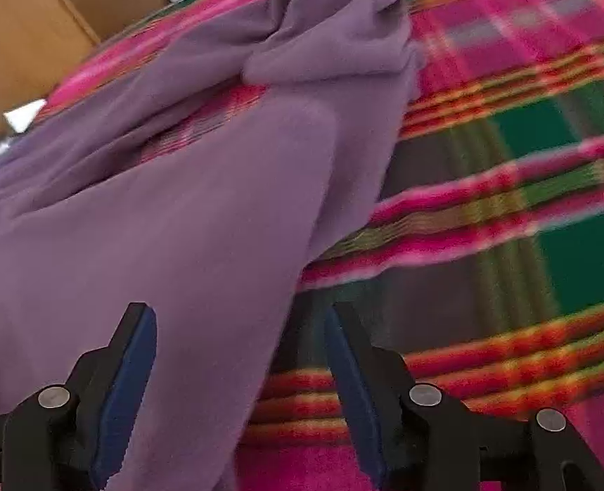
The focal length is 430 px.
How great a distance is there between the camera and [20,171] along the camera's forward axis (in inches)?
16.06

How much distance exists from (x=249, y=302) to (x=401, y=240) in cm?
6.8

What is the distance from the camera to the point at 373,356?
0.314 feet

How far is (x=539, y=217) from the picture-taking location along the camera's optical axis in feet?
0.513

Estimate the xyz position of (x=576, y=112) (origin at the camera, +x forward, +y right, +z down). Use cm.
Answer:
(17.5, 13.8, -6.0)

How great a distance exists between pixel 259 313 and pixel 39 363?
142 millimetres

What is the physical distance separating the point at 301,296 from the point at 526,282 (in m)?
0.092

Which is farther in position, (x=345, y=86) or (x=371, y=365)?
(x=345, y=86)

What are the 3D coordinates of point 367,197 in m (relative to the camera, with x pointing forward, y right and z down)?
(0.192, 0.029, -0.021)

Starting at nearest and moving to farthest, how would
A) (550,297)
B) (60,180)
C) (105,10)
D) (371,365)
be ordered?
1. (371,365)
2. (550,297)
3. (60,180)
4. (105,10)

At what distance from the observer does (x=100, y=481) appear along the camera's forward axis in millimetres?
69

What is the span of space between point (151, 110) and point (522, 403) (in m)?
0.306

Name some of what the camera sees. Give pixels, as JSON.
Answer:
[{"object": "garment", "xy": [177, 245]}]

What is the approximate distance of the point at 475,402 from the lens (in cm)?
12.8

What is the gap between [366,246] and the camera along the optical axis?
0.186 meters

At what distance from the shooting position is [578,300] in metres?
0.130

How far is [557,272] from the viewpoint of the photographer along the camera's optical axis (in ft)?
0.461

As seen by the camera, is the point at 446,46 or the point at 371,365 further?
the point at 446,46
